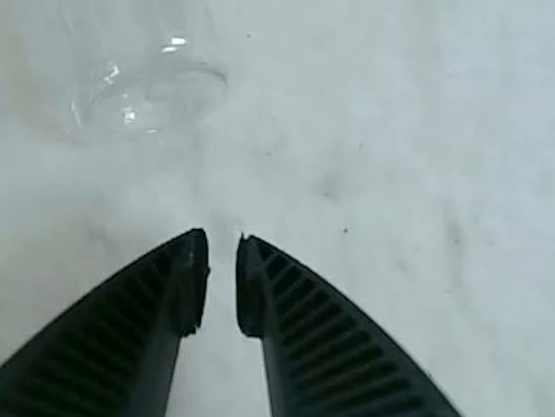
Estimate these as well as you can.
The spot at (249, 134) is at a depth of 176 millimetres.
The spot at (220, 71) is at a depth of 181 millimetres.
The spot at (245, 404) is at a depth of 156 millimetres.
